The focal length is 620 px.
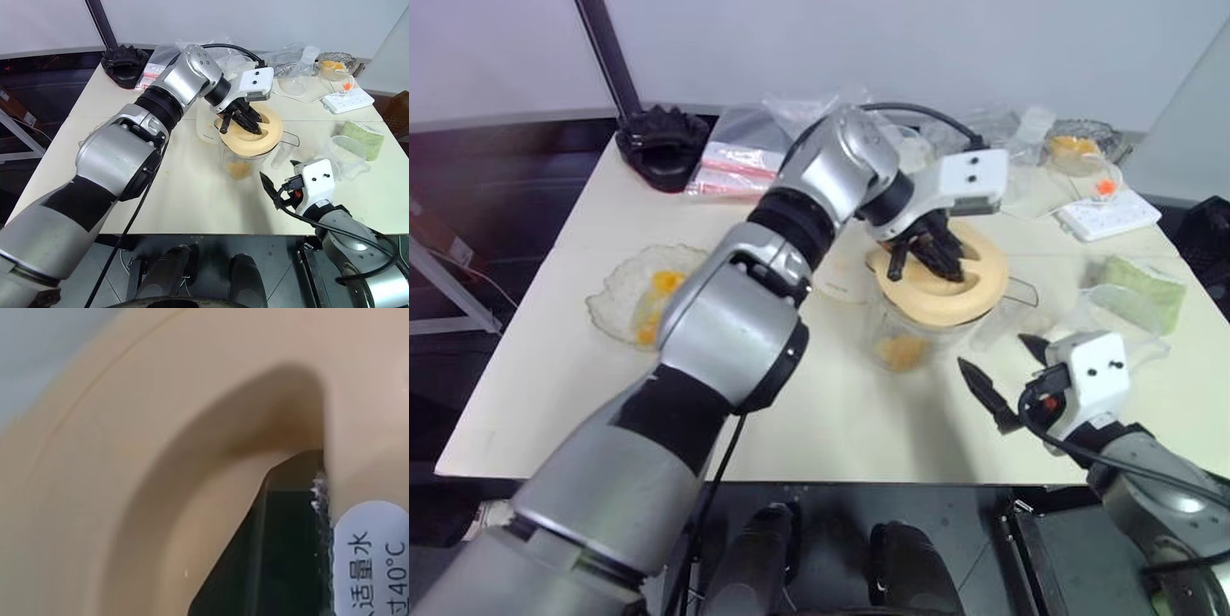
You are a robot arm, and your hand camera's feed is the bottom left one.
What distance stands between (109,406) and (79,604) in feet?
0.099

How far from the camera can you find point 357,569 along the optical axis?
0.079 m

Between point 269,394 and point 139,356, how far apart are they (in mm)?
23

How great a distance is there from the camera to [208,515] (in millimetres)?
113

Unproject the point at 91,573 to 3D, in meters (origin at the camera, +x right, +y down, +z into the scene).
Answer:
(-0.015, 0.016, 0.092)

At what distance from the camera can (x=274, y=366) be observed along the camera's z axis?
9.5 centimetres

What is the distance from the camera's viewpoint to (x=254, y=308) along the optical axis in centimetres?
10.1

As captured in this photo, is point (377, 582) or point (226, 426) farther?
point (226, 426)

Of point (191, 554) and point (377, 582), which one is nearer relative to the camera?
point (377, 582)

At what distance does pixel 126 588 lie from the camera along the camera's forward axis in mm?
102

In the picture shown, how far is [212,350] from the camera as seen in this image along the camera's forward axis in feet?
0.324

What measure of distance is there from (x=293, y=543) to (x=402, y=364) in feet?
0.130

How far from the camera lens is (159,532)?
109mm

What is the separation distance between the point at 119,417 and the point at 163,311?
0.022 metres

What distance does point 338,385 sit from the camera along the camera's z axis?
0.094 metres

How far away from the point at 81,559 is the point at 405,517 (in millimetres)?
46

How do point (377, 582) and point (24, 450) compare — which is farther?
point (24, 450)

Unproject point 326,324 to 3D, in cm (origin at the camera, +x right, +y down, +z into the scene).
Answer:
(2.0, -2.2, 9.8)

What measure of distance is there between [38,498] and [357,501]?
47mm

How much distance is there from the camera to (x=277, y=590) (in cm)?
6.5

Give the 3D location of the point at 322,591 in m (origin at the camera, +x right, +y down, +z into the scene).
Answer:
(0.012, 0.013, 0.063)
